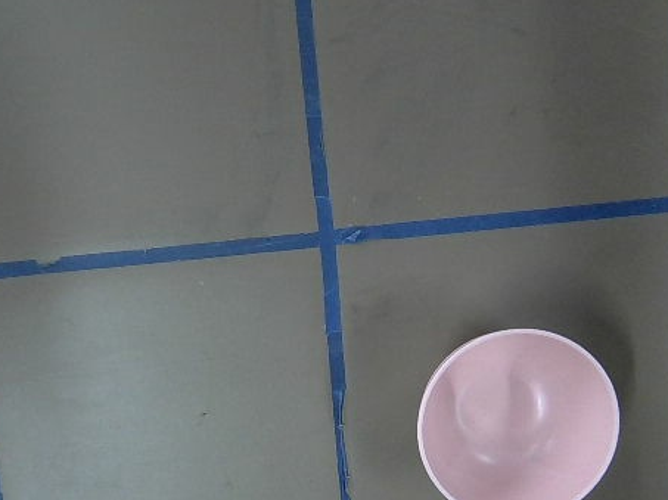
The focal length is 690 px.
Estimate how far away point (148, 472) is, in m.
0.471
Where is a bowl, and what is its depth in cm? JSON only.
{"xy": [518, 415], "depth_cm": 45.8}
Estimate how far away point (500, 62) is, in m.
0.422
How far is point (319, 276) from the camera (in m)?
0.447
